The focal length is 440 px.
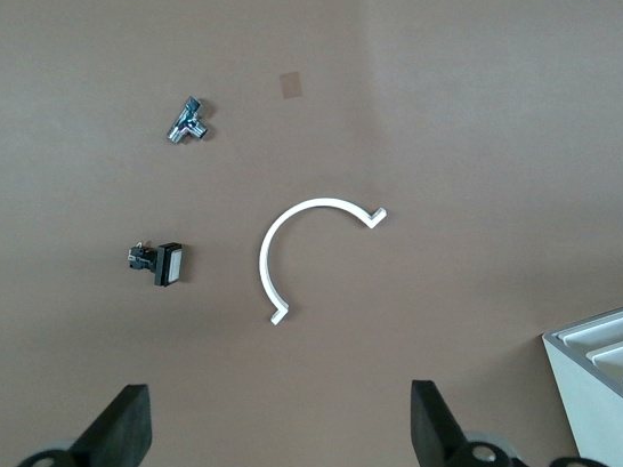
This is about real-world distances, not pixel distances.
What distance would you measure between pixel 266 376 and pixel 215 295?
5.07 inches

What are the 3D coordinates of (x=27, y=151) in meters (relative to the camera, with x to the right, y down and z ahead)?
(-0.358, -0.104, 0.550)

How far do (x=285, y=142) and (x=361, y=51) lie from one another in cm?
14.1

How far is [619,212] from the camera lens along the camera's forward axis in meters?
0.553

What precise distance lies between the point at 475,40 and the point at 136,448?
1.796ft

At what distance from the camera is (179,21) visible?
0.523 m

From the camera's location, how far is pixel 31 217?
0.563 m

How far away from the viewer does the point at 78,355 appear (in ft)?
1.939

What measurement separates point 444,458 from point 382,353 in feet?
1.592

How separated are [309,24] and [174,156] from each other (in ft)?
0.758

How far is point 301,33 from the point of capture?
524mm

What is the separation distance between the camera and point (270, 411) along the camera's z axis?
600mm

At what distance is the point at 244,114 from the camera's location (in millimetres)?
540

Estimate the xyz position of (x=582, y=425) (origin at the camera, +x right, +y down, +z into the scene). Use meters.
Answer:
(0.332, 0.235, 0.543)

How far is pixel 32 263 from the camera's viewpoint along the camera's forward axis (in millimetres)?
572

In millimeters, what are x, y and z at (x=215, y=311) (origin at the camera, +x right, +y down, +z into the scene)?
(-126, 101, 579)

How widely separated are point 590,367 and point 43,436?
27.44 inches

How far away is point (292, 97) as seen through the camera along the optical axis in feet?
1.758

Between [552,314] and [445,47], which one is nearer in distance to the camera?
[445,47]

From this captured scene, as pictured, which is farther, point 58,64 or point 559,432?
point 559,432

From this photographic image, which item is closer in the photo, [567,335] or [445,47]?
[445,47]
